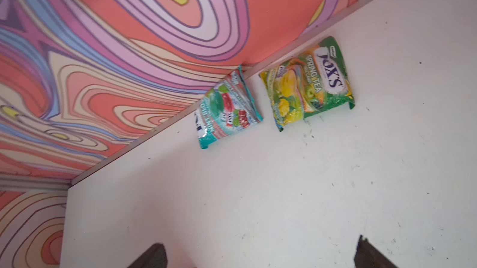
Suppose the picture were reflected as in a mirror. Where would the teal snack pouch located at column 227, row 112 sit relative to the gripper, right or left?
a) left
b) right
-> b)
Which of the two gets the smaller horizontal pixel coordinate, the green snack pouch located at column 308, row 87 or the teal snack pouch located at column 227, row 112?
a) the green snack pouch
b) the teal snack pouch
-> b)
